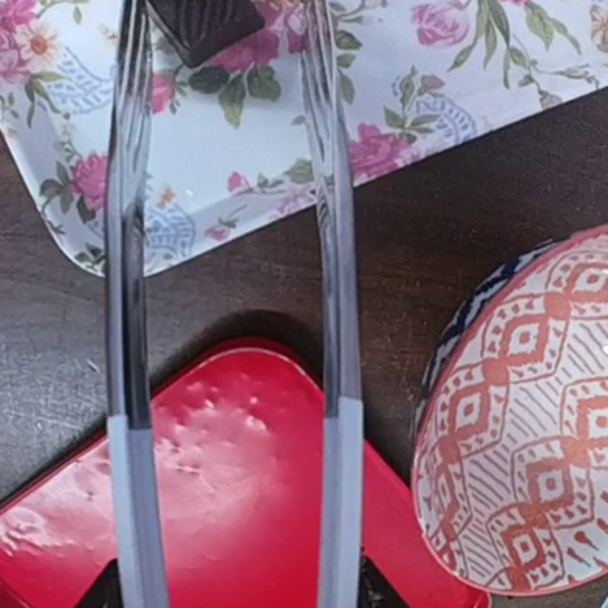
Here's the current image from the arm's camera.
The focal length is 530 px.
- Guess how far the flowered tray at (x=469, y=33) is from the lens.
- 13.6 cm
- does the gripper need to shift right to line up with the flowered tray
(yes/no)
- yes
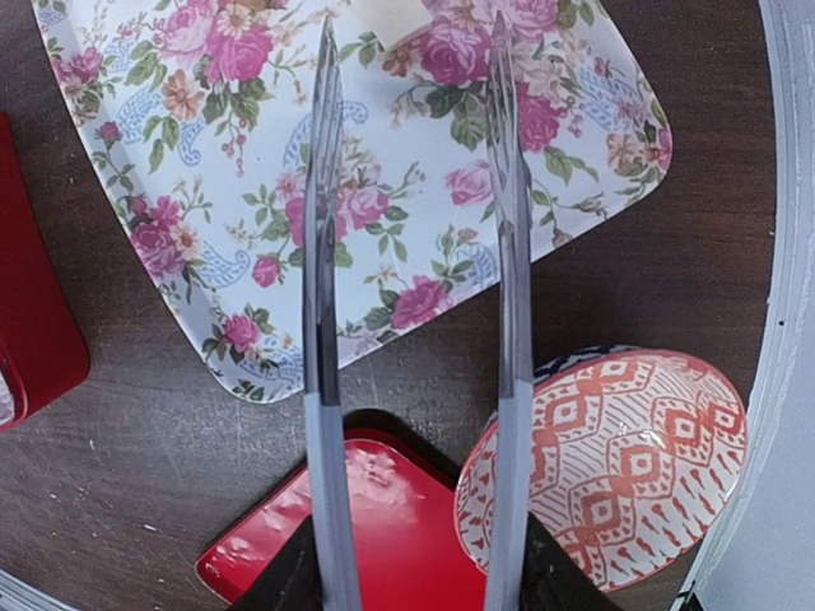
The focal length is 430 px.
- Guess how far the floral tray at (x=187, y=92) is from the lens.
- 15.4 cm
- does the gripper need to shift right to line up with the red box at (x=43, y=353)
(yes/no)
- no
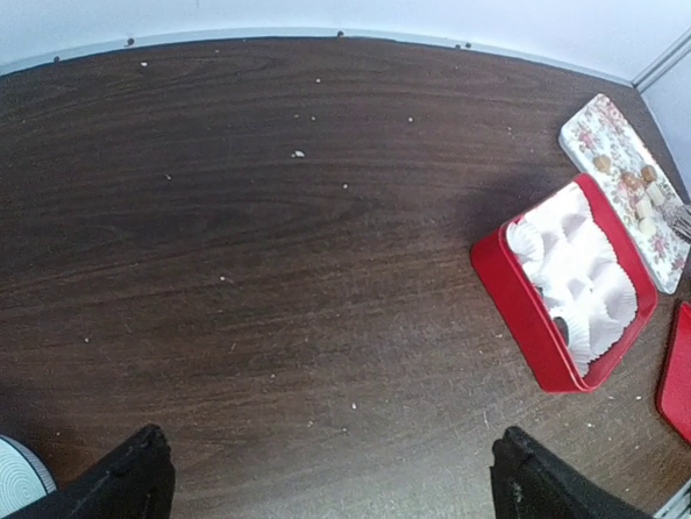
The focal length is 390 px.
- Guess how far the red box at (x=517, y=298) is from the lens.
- 32.7 cm
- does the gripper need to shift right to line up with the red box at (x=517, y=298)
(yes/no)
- yes
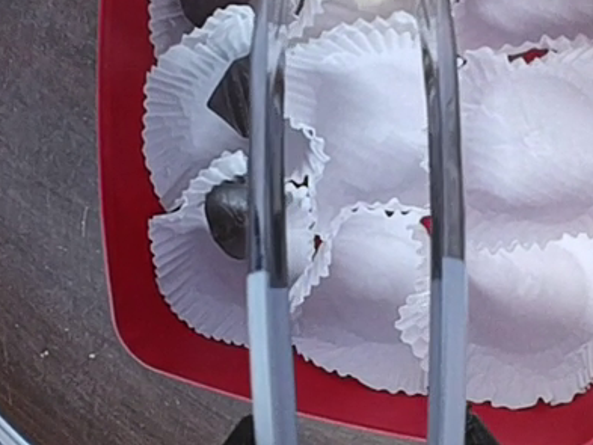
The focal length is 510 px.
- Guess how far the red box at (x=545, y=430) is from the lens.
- 14.8 cm
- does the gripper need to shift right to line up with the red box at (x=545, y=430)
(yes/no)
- yes
